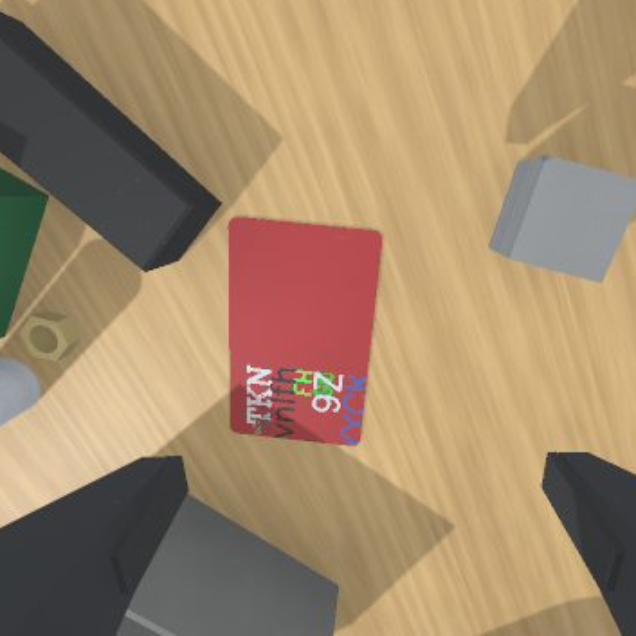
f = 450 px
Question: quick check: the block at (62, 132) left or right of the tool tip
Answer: For alignment with the block at (62, 132), the direction of travel is left.

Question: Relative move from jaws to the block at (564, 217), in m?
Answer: In the end effector's own frame, reaching the block at (564, 217) takes a move of 0.056 meters to the right, 0.042 meters up and 0.059 meters forward.

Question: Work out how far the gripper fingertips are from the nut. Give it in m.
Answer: Distance from the fingertips to the nut: 0.153 meters.

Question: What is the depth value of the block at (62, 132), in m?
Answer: The block at (62, 132) has a depth from the camera of 0.126 meters.

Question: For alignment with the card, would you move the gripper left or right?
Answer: In the photo, the card is found to the left of the gripper.

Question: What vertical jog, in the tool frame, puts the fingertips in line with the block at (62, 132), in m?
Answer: According to the wrist camera, the block at (62, 132) sits relative to the claw's center line at 0.063 meters up.

